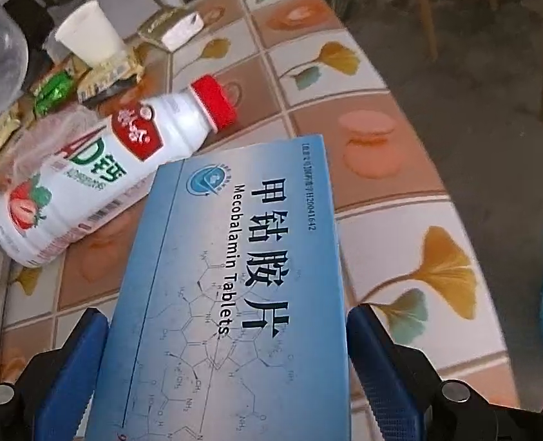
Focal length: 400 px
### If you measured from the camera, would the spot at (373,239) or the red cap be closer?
spot at (373,239)

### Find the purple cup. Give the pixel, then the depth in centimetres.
no purple cup in view

